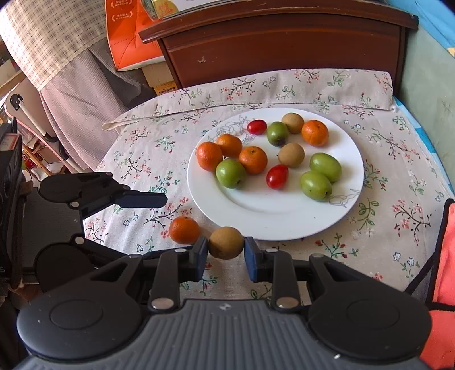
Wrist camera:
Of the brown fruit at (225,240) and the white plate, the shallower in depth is the brown fruit.
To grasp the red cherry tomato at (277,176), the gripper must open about 0.021 m.
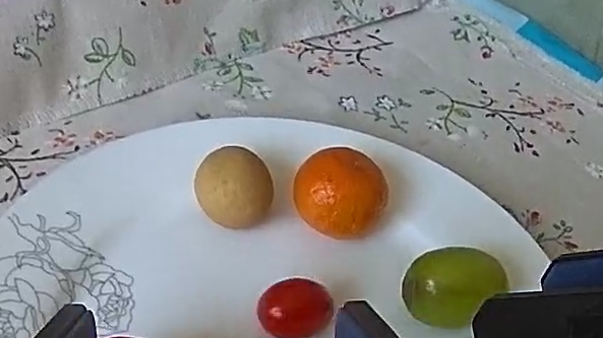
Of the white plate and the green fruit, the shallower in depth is the green fruit.
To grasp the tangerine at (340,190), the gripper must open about 0.033 m.
